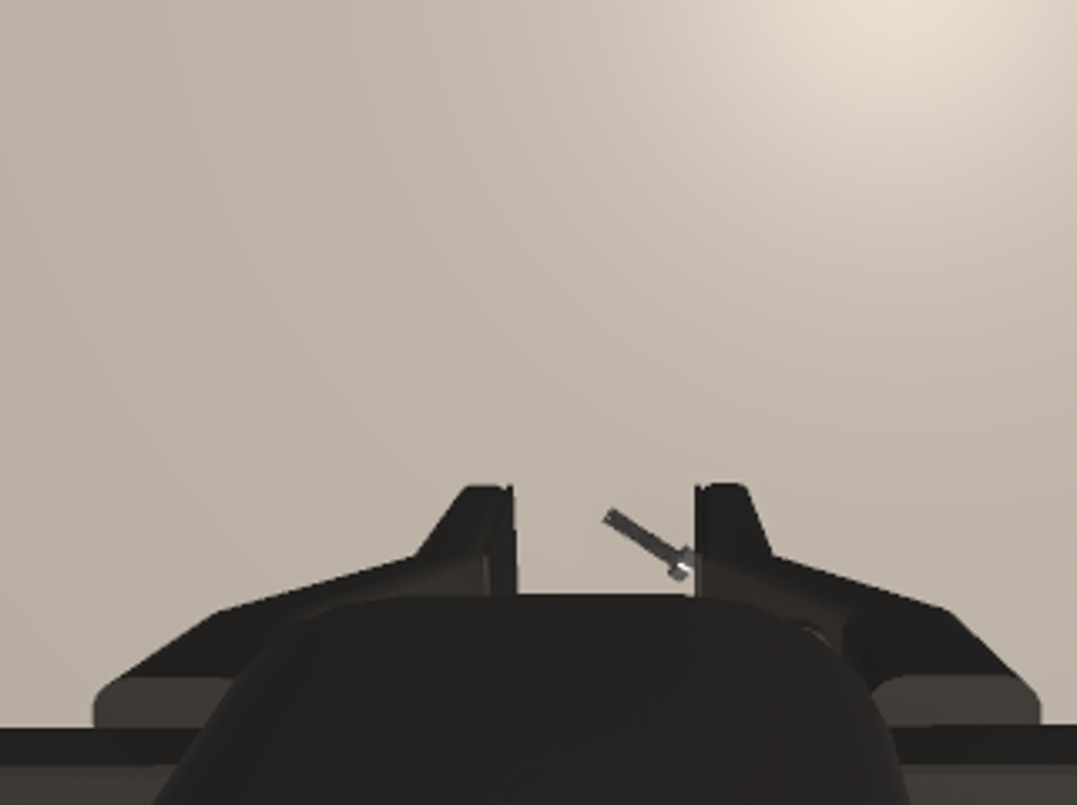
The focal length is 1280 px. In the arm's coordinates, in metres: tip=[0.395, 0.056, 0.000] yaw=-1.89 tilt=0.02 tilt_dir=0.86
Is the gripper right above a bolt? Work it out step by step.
Bolt: pixel (652, 545)
Going straight down, the gripper lands at: (638, 409)
Gap right in the picture ≈ 0.002 m
Gap up in the picture ≈ -0.022 m
Picture right, in the arm's axes = (cos(yaw), sin(yaw)) = (cos(-1.89), sin(-1.89)) = (-0.314, -0.949)
Picture up, in the arm's axes = (-sin(yaw), cos(yaw)) = (0.949, -0.314)
Move = gap right * picture right + gap up * picture up = 0.002 * (-0.314, -0.949) + (-0.022) * (0.949, -0.314) = (-0.022, 0.005) m
New position = tip + move = (0.395, 0.056) + (-0.022, 0.005) = (0.373, 0.061) m
Length of the move = sqrt((-0.022)^2 + 0.005^2) = 0.023 m
Lined up (within 0.02 m)? 0.023 >= 0.02, so no
